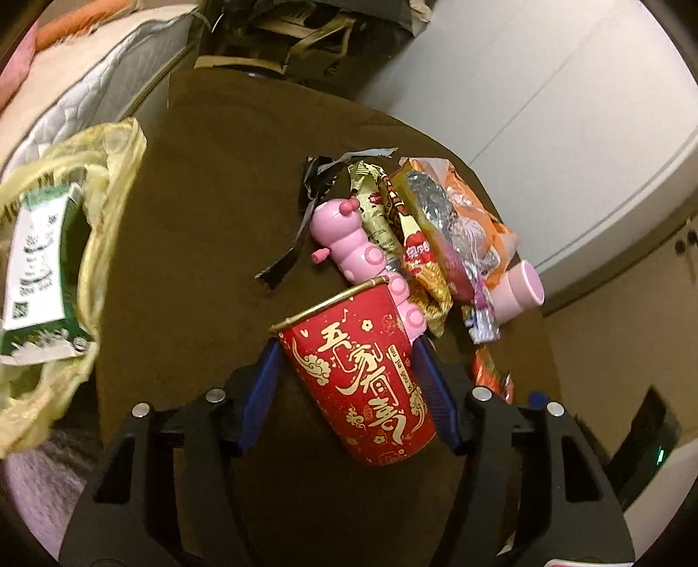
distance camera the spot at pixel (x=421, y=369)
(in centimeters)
9.8 cm

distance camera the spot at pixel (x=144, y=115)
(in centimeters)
16.3 cm

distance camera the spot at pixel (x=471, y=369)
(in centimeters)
21.0 cm

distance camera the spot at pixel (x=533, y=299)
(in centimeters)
21.3 cm

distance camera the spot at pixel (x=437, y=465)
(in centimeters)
15.1 cm

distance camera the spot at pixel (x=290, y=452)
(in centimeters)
11.8 cm

